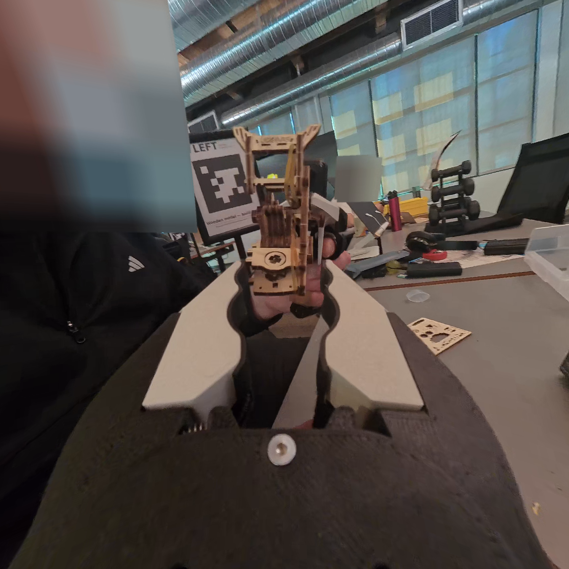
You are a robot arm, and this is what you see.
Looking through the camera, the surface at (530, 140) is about 3.76 m away.
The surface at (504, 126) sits 3.80 m from the camera.
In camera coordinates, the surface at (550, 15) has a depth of 3.24 m.
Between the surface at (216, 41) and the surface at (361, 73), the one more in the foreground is the surface at (216, 41).
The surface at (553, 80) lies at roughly 3.43 m from the camera.
